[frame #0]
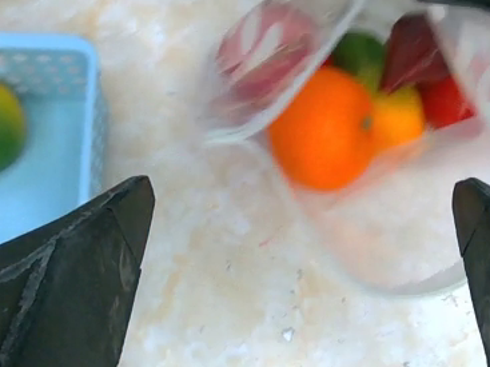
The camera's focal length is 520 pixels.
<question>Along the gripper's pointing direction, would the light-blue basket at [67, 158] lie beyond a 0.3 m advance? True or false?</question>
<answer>False</answer>
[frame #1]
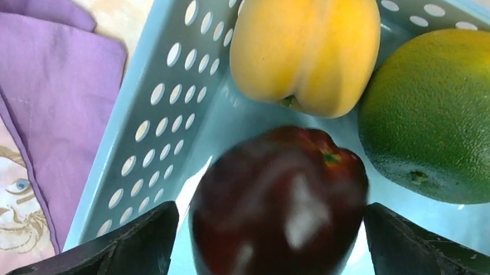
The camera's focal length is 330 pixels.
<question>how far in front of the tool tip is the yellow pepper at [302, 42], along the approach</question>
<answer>0.027 m</answer>
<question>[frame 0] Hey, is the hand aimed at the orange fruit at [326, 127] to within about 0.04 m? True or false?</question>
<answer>False</answer>
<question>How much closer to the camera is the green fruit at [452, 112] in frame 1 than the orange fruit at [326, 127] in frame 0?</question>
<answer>0.175 m</answer>
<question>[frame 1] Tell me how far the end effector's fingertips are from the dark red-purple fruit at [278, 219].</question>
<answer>0.034 m</answer>
